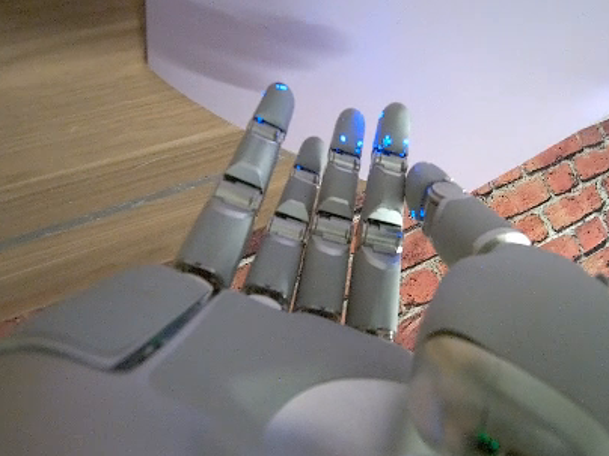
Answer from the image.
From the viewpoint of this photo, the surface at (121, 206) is 15.7 inches away.
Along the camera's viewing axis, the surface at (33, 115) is 9.7 inches out.
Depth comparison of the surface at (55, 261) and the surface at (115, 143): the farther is the surface at (55, 261).
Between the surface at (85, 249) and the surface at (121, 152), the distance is 8.2 inches.
